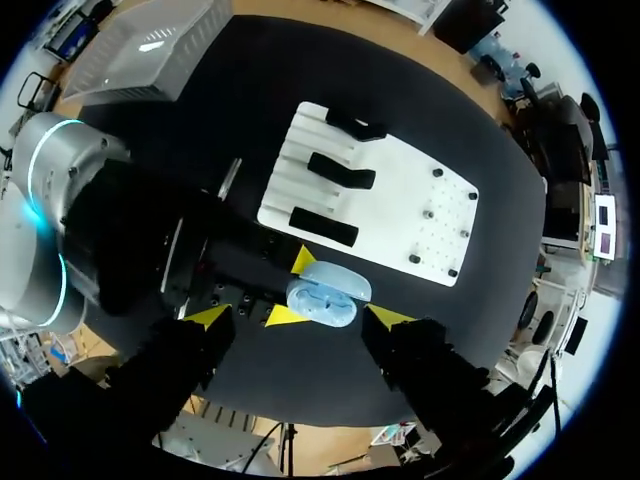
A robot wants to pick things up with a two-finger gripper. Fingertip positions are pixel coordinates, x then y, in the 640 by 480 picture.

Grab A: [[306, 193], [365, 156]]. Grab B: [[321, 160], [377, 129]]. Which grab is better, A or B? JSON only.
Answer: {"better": "A", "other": "finger_hits_object"}

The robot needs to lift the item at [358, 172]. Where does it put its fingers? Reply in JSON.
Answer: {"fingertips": [[330, 192], [342, 158]]}

